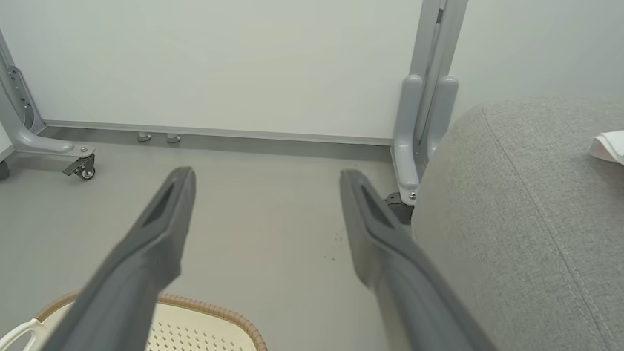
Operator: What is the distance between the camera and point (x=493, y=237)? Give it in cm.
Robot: 35.9 centimetres from the camera.
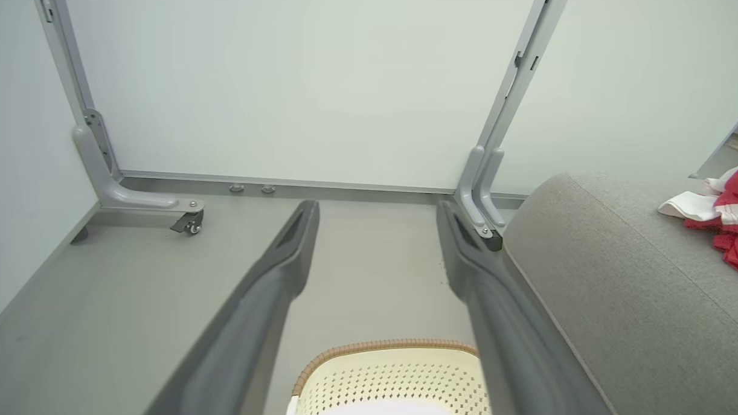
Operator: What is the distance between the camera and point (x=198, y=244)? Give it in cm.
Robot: 69.0 centimetres from the camera.
